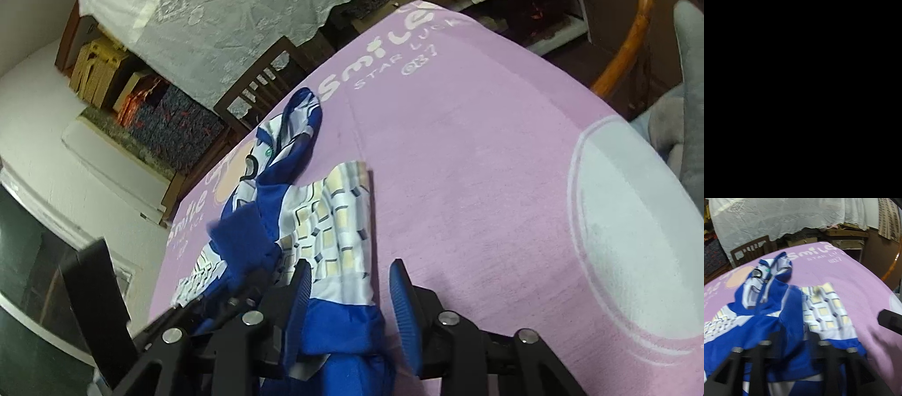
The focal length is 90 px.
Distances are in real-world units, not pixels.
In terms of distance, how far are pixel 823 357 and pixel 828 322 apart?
0.10m

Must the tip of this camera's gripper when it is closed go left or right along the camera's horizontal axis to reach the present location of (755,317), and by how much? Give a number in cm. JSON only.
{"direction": "left", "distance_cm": 7.7}

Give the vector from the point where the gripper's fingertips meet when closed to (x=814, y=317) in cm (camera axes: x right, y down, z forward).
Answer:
(3.2, -0.3, 4.0)

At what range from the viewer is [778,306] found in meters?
0.19

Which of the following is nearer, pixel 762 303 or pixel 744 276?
pixel 762 303

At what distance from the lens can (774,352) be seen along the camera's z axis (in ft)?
0.21

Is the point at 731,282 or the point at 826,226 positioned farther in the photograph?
the point at 826,226

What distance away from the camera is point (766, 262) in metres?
0.30

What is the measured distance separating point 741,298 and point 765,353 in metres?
0.20

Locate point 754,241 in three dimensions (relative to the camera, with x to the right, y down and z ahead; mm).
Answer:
(-396, -476, 605)

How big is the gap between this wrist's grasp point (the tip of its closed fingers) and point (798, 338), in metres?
0.02

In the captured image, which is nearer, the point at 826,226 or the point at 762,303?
the point at 762,303

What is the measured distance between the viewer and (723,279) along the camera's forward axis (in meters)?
0.36

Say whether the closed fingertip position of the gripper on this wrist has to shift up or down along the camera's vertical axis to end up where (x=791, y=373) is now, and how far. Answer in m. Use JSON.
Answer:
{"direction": "down", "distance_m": 0.054}

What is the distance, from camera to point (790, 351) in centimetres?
9.9

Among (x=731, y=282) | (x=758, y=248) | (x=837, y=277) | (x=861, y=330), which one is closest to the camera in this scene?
(x=861, y=330)

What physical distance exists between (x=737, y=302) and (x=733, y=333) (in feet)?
0.32

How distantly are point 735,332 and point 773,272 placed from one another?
0.741 feet

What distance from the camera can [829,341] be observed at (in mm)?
131

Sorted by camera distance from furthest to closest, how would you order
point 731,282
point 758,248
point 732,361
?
1. point 758,248
2. point 731,282
3. point 732,361

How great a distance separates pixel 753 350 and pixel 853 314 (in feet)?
0.59

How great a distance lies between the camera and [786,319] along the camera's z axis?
0.13 metres

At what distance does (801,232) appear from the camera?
0.87 metres

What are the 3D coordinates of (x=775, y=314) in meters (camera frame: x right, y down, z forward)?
(-0.053, 0.034, 0.173)

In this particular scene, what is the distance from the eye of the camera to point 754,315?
0.17 meters

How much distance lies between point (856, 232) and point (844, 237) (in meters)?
0.21

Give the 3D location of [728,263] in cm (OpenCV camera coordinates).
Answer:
(-92.6, -43.6, 84.6)
